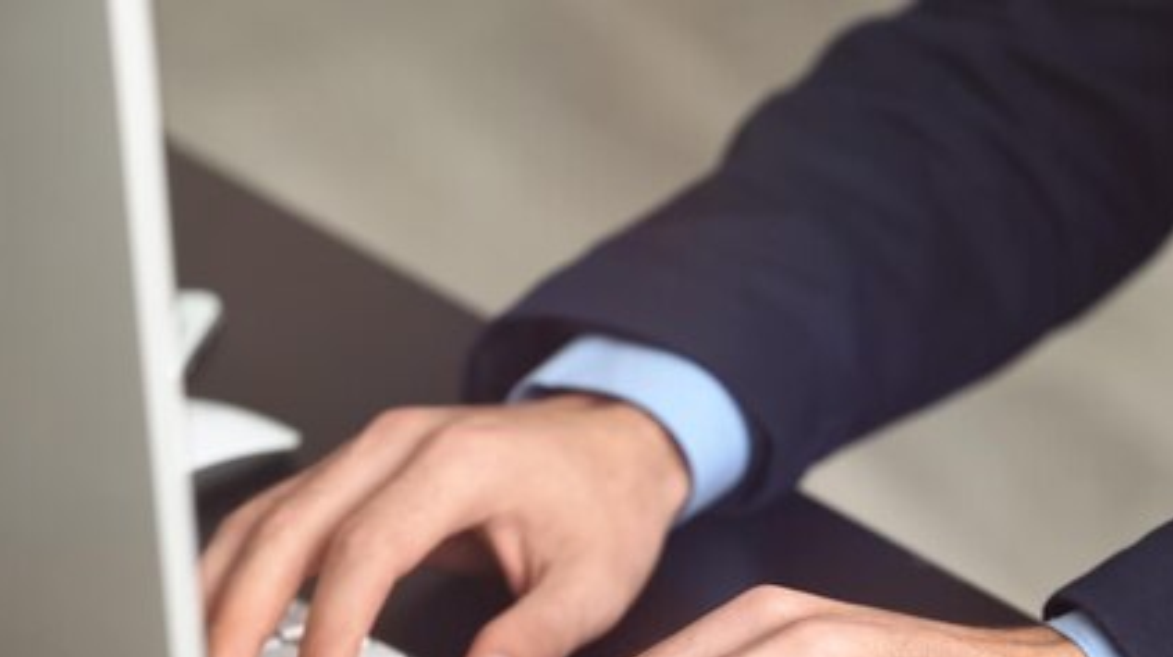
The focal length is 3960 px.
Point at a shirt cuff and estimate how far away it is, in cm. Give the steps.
Location: (664, 403)
Opposite edges: (564, 347), (747, 461)
Apparent size = √((747 − 564)² + (461 − 347)²) = 216 px
Real size ≈ 7.5 cm
Depth = focal length × real size / apparent size = 3960 × 7.5 / 216 = 137.5 cm
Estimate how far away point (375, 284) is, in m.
1.56
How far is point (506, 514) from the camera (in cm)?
130.1
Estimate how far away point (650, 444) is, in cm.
134.9
